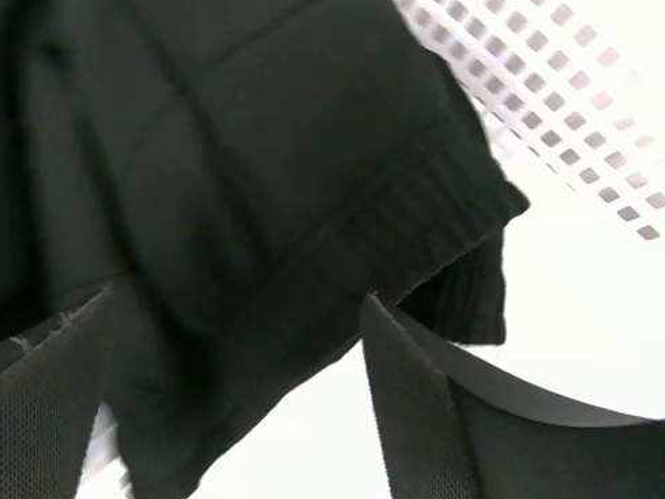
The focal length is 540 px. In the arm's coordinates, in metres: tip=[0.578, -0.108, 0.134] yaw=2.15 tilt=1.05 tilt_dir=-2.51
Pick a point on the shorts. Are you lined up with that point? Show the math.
Shorts: pixel (218, 119)
Going straight down, the gripper lands at: (250, 312)
Error right in the image ≈ -0.009 m
Error up in the image ≈ 0.063 m
Image right, in the arm's axes = (cos(yaw), sin(yaw)) = (cos(2.15), sin(2.15)) = (-0.547, 0.837)
Image up, in the arm's axes = (-sin(yaw), cos(yaw)) = (-0.837, -0.547)
Move = error right * image right + error up * image up = -0.009 * (-0.547, 0.837) + 0.063 * (-0.837, -0.547) = (-0.048, -0.042) m
Target = tip + move = (0.578, -0.108) + (-0.048, -0.042) = (0.530, -0.150) m
Length of the move = sqrt((-0.048)^2 + (-0.042)^2) = 0.064 m
Lined up (within 0.02 m)? 0.064 >= 0.02, so no
